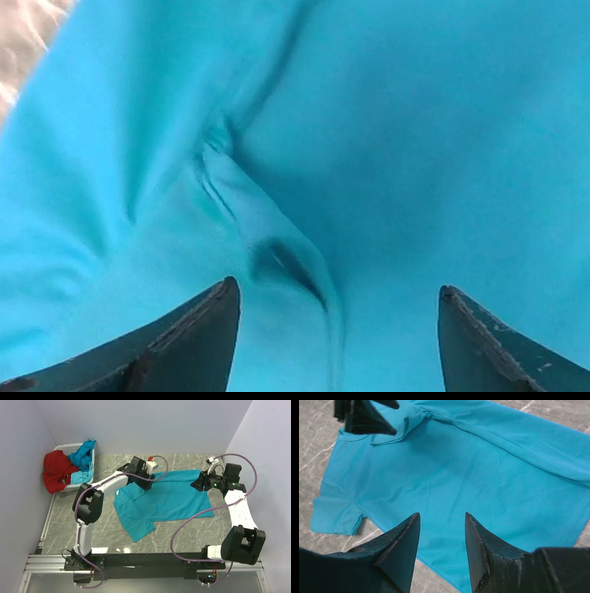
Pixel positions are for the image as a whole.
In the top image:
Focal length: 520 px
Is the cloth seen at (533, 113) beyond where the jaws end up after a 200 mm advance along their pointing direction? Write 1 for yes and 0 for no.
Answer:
0
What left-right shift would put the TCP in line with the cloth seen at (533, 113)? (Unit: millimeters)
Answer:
right: 78 mm
